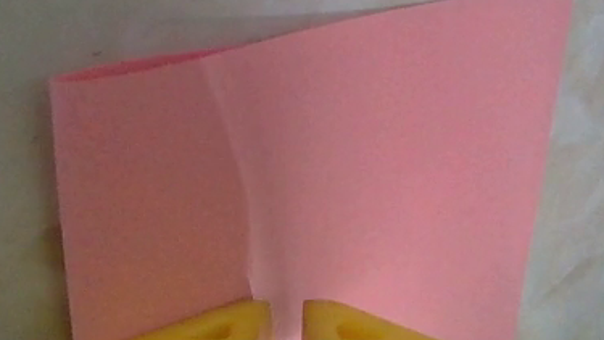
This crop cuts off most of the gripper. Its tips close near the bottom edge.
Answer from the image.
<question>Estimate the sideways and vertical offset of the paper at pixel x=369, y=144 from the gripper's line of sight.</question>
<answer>right by 0.014 m and up by 0.018 m</answer>
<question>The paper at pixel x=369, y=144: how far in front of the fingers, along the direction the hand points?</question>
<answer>0.023 m</answer>
